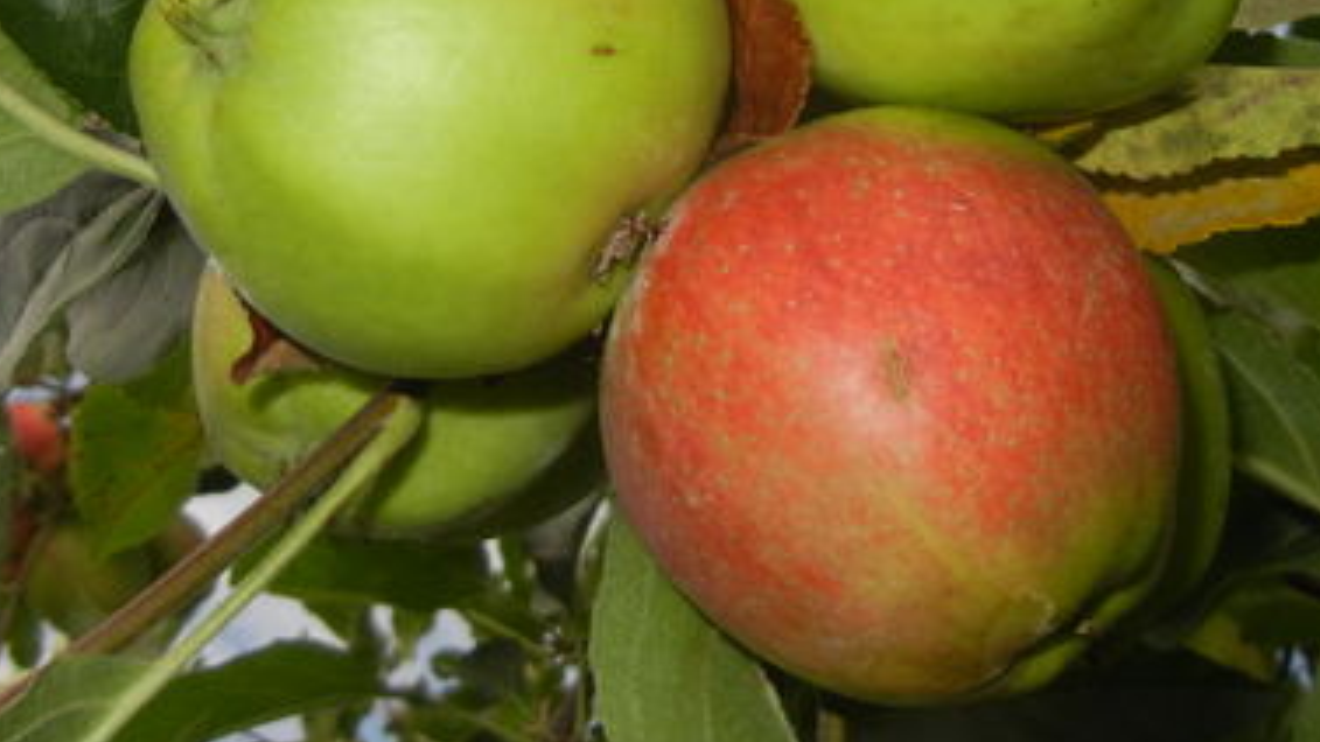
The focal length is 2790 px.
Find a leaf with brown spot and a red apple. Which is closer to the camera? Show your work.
Leaf with brown spot: pixel (1251, 152), depth ≈ 34.4 cm
Red apple: pixel (894, 404), depth ≈ 30.8 cm
Compare the depths: 30.8 < 34.4
Closer to the camera: red apple
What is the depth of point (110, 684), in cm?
33.1
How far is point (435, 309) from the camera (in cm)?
30.9
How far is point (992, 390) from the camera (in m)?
0.307
